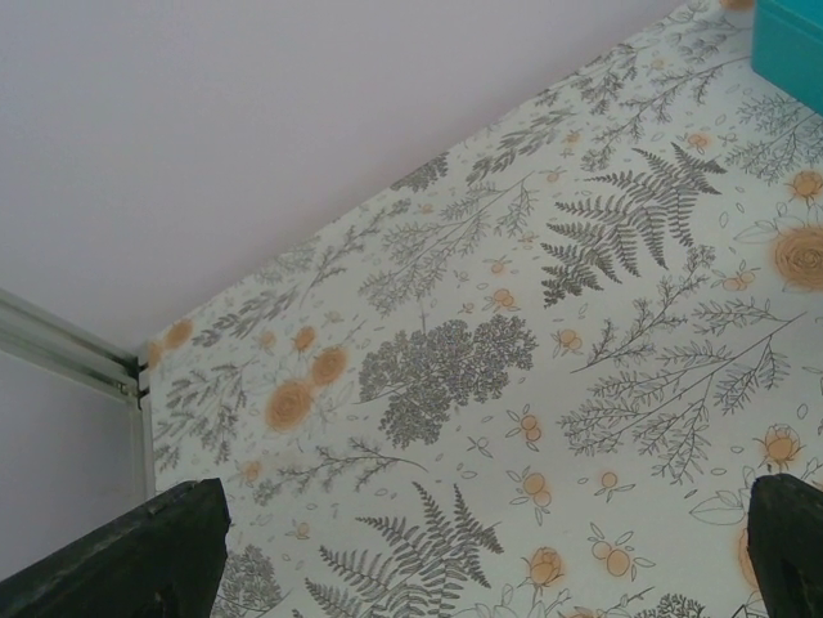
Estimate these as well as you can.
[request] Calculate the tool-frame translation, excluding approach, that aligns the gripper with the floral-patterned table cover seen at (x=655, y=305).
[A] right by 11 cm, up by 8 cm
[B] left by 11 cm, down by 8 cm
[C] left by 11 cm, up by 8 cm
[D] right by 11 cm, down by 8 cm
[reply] D
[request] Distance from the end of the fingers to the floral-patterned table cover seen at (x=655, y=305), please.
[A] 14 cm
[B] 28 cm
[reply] B
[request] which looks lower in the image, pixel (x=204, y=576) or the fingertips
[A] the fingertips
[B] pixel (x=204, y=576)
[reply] B
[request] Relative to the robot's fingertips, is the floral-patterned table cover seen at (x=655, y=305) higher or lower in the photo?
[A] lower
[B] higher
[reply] B
